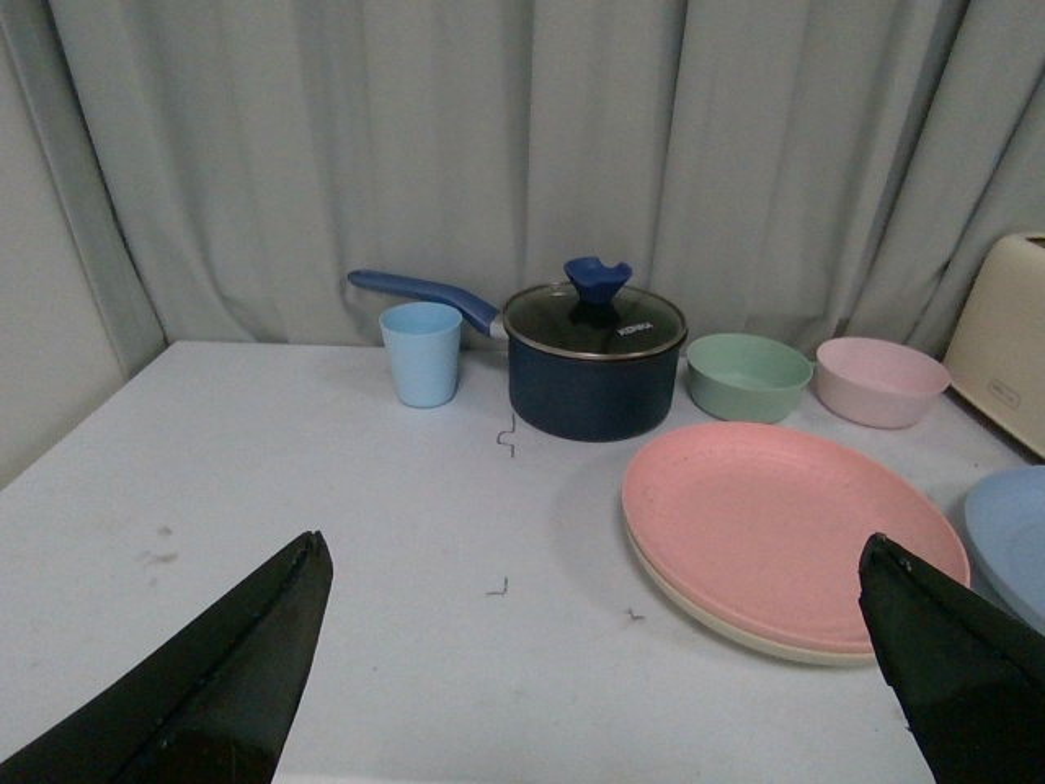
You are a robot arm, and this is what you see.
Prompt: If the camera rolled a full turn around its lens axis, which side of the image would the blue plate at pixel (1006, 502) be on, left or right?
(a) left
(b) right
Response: b

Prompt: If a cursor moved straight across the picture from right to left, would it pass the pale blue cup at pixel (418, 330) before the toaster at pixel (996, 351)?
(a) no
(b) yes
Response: a

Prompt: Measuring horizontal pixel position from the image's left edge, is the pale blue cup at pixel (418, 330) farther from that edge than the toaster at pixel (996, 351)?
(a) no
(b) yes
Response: a

